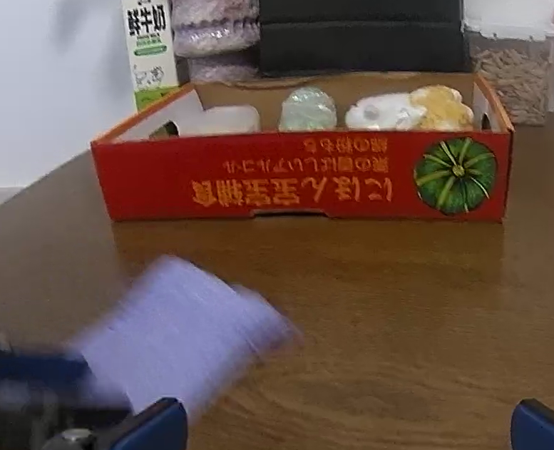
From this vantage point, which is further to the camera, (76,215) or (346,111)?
(346,111)

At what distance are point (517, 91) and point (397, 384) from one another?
467 mm

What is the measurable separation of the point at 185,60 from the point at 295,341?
0.591m

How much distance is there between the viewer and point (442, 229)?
0.363m

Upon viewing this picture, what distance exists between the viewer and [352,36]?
61.1 cm

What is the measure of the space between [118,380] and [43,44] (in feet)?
2.894

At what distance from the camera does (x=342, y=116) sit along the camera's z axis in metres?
0.566

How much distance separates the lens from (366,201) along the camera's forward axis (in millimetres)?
380

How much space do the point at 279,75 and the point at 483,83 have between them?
0.274 meters

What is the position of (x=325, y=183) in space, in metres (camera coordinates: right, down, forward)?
(0.034, -0.030, 0.381)

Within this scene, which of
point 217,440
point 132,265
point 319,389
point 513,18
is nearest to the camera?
point 217,440

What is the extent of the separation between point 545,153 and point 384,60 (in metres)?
0.224

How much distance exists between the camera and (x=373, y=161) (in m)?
0.364

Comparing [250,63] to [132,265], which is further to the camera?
[250,63]

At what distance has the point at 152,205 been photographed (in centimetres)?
42.5

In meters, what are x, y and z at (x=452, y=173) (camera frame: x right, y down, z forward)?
(0.121, -0.037, 0.354)

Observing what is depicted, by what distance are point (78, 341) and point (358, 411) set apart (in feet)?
0.556

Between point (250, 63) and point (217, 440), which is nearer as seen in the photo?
point (217, 440)

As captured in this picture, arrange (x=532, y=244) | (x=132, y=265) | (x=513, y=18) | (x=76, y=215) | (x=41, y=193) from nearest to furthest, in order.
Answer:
(x=532, y=244), (x=132, y=265), (x=76, y=215), (x=41, y=193), (x=513, y=18)

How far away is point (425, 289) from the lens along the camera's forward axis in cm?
29.9

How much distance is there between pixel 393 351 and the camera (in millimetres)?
253

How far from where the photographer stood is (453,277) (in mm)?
308

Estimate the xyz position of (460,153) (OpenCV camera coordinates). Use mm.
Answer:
(124, -50, 345)
